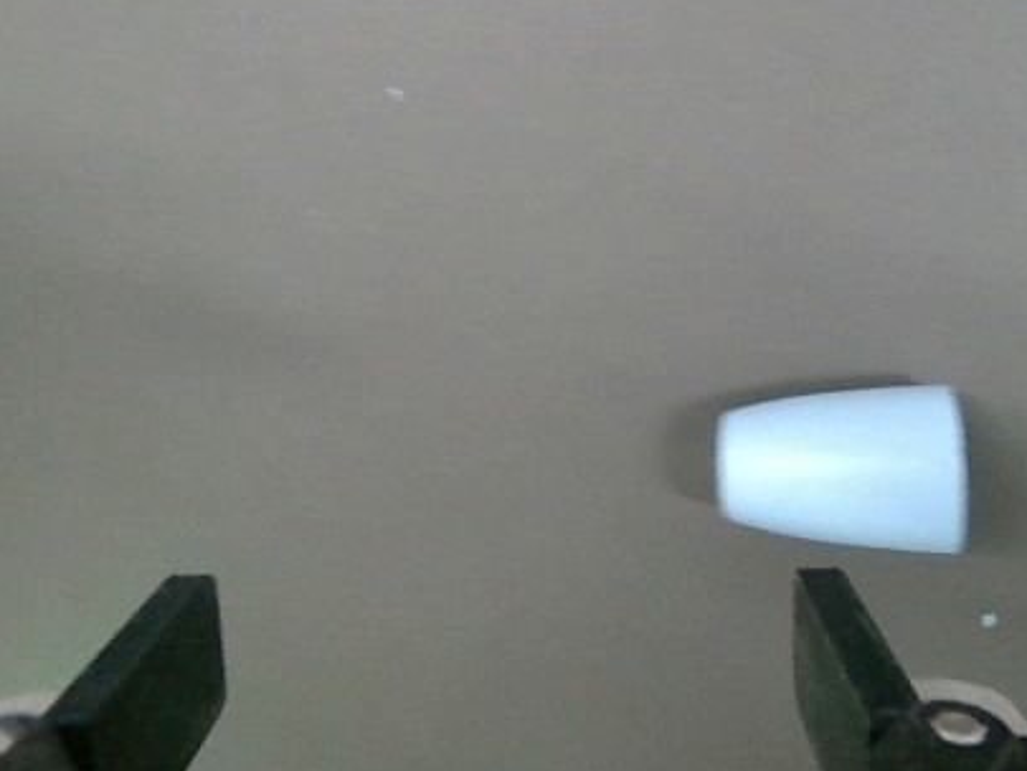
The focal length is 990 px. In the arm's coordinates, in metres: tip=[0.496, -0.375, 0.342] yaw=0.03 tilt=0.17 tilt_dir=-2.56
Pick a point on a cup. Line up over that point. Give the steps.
Cup: pixel (860, 467)
Going straight down, the gripper lands at: (649, 268)
Gap right in the image ≈ 0.099 m
Gap up in the image ≈ -0.081 m
Image right, in the arm's axes = (cos(yaw), sin(yaw)) = (cos(0.03), sin(0.03)) = (1.000, 0.030)
Image up, in the arm's axes = (-sin(yaw), cos(yaw)) = (-0.030, 1.000)
Move = gap right × image right + gap up × image up = 0.099 × (1.000, 0.030) + (-0.081) × (-0.030, 1.000) = (0.101, -0.078) m
New position = tip + move = (0.496, -0.375) + (0.101, -0.078) = (0.597, -0.453) m
Distance to move = √(0.101² + (-0.078)²) = 0.128 m
Lined up before moving (within 0.02 m)? 0.128 ≥ 0.02, so no
